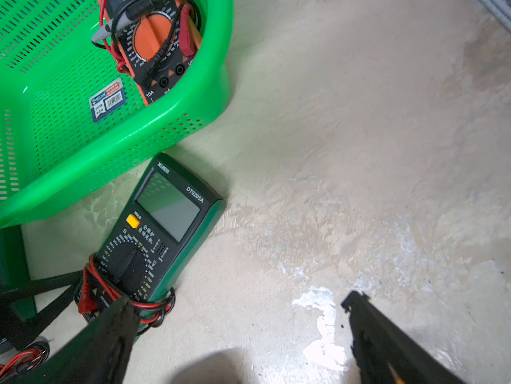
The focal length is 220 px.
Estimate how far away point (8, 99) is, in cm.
32.3
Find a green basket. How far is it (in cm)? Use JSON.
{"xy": [23, 154], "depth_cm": 31.4}
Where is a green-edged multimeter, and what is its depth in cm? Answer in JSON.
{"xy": [175, 208], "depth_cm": 20.3}
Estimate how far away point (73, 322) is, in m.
0.272
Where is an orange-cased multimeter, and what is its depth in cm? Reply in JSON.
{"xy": [142, 39], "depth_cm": 21.8}
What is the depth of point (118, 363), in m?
0.085
